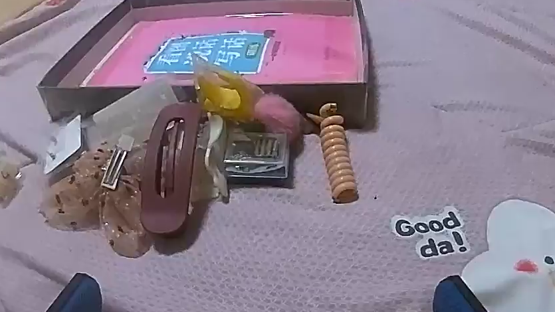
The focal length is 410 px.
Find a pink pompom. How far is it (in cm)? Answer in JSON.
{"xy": [273, 109], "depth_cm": 29.5}
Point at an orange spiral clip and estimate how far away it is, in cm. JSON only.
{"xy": [332, 133], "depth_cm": 29.5}
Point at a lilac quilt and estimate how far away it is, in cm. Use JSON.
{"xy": [543, 154], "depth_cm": 27.6}
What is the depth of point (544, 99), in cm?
32.7
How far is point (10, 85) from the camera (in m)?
0.431
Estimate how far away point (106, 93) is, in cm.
33.3
